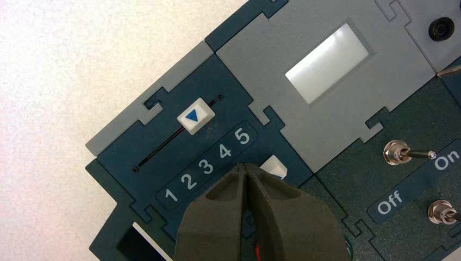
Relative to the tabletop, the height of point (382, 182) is 3.5 inches.
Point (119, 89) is 0.0 inches above the tabletop.
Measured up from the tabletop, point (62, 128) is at 0.0 inches.
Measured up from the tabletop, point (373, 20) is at 3.4 inches.
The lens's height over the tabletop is 9.2 inches.
